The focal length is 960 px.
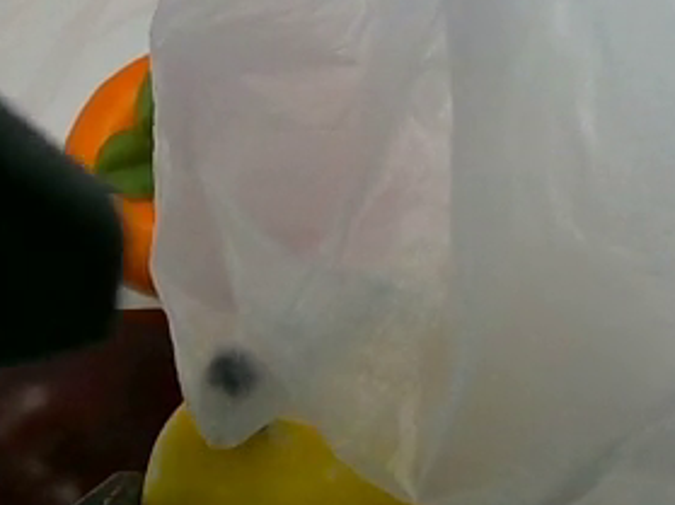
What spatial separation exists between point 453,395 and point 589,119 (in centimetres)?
15.8

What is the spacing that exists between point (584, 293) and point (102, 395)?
14.4cm

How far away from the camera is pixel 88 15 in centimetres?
42.0

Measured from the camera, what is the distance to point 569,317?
0.280m

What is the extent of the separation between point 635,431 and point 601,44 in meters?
0.137

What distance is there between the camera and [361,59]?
0.316 meters

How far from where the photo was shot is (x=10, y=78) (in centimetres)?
41.7

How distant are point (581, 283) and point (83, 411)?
0.494 ft

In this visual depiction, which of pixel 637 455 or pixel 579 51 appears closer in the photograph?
pixel 637 455

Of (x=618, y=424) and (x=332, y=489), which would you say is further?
(x=618, y=424)

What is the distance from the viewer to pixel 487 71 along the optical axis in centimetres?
32.2

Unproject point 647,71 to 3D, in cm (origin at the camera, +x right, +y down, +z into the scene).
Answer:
(10.4, -6.1, 32.8)

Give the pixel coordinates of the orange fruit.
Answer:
(117, 167)

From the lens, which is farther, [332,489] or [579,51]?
[579,51]

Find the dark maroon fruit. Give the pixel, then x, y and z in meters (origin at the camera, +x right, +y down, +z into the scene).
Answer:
(44, 448), at (-0.070, 0.047, 0.225)

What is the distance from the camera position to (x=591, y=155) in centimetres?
31.1

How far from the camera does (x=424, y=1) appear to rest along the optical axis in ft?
1.100

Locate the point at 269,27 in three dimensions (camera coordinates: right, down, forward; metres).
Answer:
(-0.022, -0.072, 0.320)

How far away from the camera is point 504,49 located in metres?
0.328
